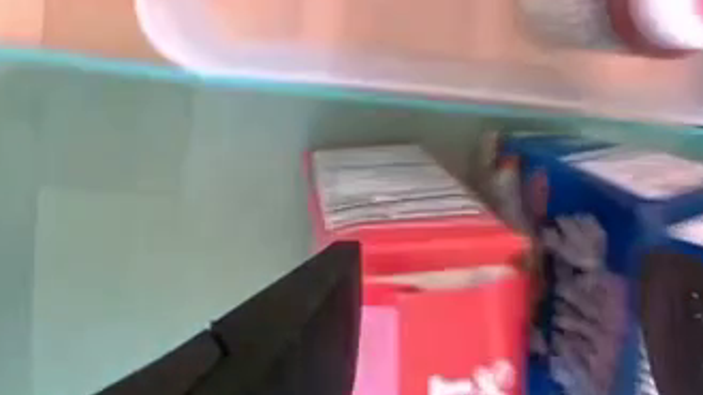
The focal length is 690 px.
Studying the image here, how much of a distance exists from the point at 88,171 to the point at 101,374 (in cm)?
7.4

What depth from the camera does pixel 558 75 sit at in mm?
247

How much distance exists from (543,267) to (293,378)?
0.124 metres

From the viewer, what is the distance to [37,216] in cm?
24.8

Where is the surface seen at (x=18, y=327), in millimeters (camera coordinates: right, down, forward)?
(-113, 44, 257)

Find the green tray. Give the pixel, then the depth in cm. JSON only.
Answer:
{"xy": [16, 223], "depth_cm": 24.8}

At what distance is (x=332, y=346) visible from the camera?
8.8 cm

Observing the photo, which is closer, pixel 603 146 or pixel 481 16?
pixel 603 146

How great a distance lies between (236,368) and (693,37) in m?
0.136

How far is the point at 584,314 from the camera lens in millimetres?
161

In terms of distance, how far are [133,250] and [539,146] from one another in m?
0.145

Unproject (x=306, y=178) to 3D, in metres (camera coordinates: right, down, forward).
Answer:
(-0.015, -0.007, 0.252)

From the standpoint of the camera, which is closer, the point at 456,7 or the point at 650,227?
the point at 650,227

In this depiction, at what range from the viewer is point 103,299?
0.257m

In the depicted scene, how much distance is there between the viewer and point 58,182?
246 millimetres

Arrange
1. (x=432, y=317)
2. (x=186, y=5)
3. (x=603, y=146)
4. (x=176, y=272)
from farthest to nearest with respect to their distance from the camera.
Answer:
(x=176, y=272) > (x=186, y=5) > (x=603, y=146) > (x=432, y=317)

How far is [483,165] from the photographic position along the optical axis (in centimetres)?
25.5

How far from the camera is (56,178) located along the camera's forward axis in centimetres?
24.5
